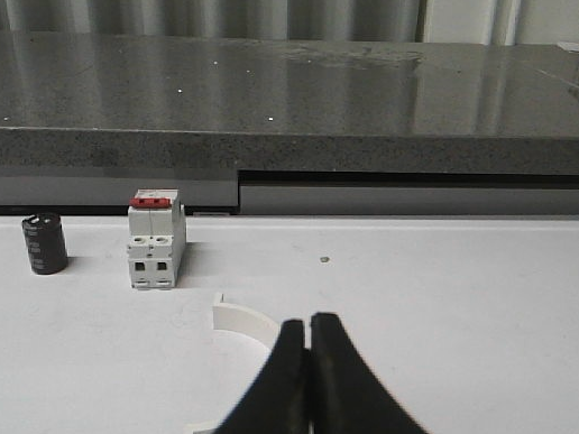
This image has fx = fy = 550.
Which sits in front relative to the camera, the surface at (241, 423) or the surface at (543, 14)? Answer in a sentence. The surface at (241, 423) is the nearer one.
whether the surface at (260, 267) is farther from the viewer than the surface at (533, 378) Yes
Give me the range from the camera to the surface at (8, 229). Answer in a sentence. It's 55.8 cm away.
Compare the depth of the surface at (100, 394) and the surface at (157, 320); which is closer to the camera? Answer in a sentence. That would be the surface at (100, 394).
